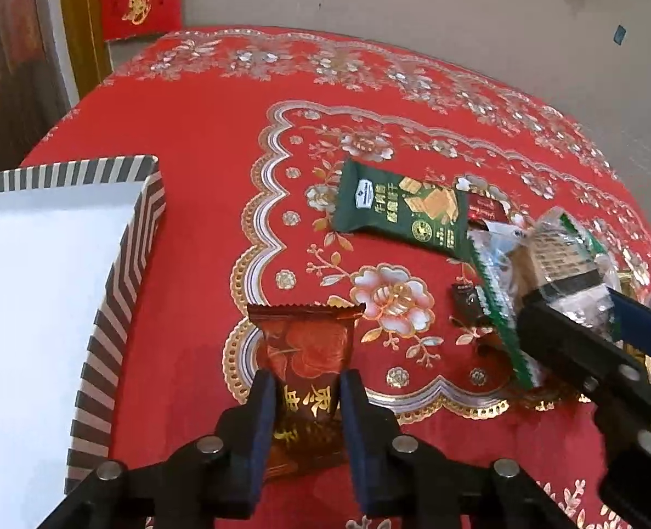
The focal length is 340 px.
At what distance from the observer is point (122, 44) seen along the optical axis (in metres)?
0.469

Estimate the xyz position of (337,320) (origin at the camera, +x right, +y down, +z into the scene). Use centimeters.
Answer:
(0.5, 2.3, 13.8)

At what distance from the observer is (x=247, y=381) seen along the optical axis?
143mm

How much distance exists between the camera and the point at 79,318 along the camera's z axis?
5.46 inches

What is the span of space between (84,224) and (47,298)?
0.054 metres

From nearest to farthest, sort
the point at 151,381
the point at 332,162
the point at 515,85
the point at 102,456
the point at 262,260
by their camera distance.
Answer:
the point at 102,456 → the point at 151,381 → the point at 262,260 → the point at 332,162 → the point at 515,85

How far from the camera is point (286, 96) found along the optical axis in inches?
12.06

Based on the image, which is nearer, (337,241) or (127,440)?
(127,440)

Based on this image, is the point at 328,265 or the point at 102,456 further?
the point at 328,265

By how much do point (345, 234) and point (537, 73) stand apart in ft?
2.143

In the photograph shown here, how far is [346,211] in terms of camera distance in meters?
0.206

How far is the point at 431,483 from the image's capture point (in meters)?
0.061

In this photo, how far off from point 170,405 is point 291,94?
0.299 meters

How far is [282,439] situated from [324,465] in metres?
0.023

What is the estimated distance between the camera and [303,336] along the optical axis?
0.133m

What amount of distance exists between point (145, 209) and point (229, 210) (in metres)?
0.058

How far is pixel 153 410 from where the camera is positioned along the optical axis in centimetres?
12.5

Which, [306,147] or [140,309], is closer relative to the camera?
[140,309]

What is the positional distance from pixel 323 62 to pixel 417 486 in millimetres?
452

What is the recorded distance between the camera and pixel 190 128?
9.91 inches

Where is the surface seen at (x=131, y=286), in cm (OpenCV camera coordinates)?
(-9.2, 0.9, 14.2)

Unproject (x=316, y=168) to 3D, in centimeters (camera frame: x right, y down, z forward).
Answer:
(-0.6, -7.0, 24.0)

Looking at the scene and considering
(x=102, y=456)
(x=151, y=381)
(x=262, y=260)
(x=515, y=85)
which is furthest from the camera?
(x=515, y=85)
